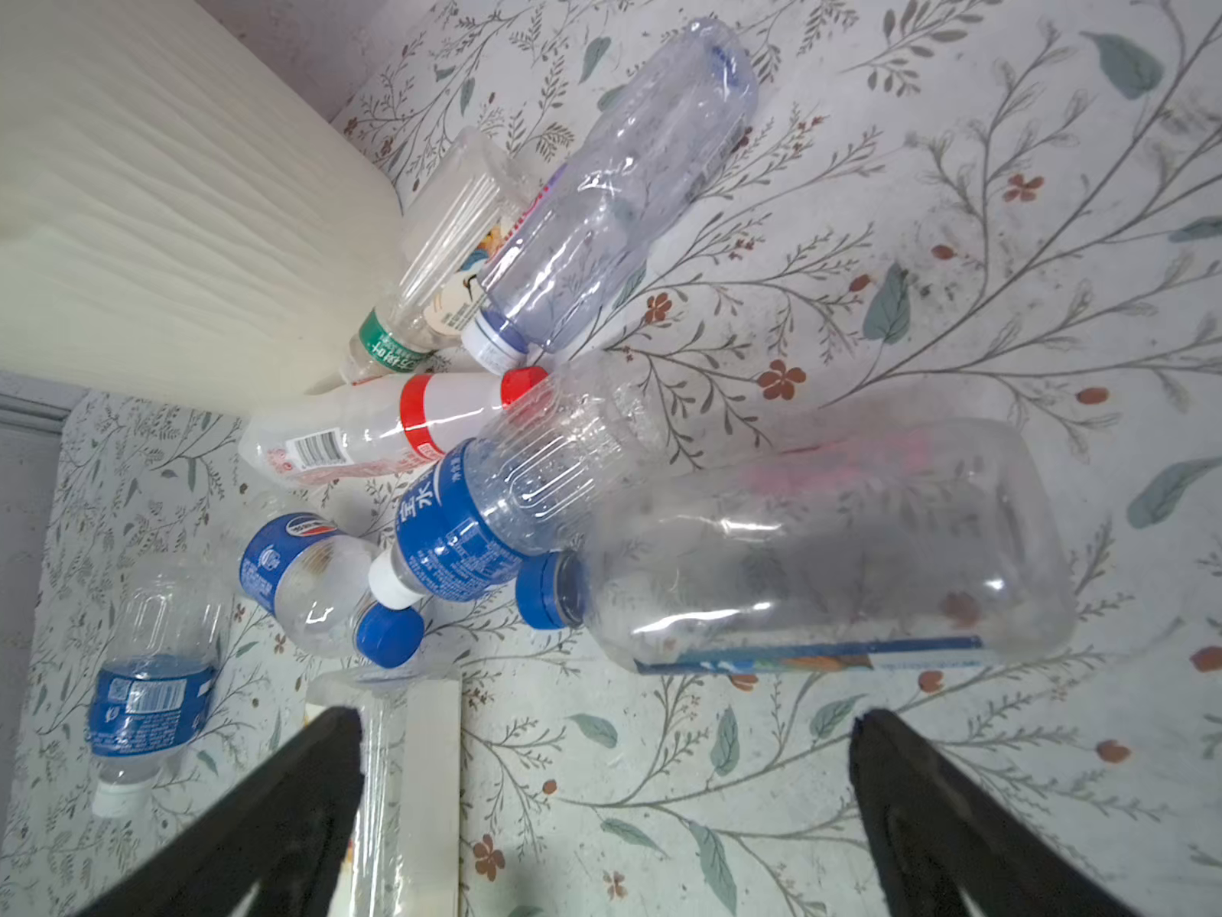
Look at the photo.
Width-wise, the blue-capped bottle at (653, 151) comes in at 5 cm.
